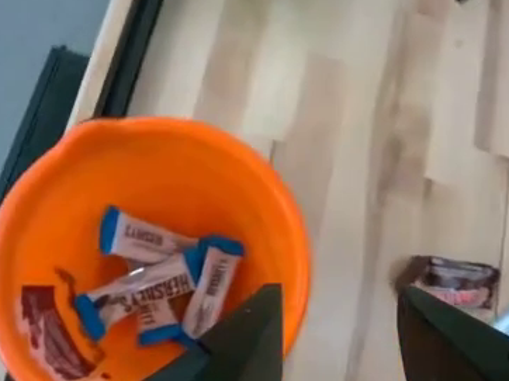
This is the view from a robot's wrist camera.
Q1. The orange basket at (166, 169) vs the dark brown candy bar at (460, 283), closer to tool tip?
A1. the orange basket

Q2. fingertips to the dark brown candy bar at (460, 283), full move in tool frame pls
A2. right 5.0 inches, down 4.9 inches, forward 10.0 inches

